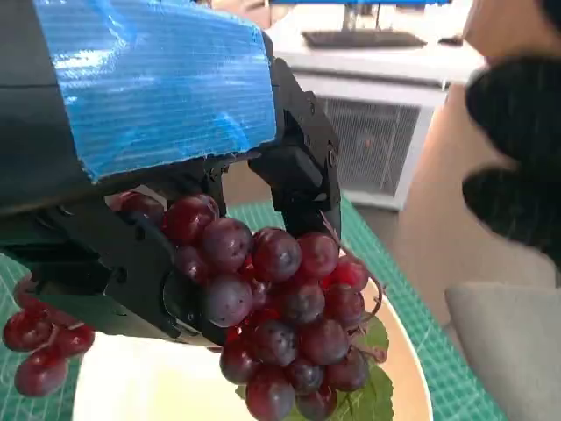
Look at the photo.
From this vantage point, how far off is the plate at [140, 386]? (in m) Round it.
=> About 0.26 metres.
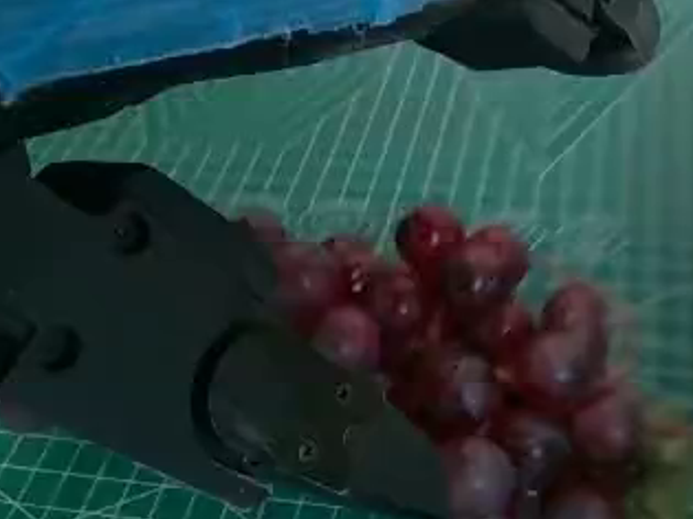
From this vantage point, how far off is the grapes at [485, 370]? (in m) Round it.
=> About 0.19 metres.
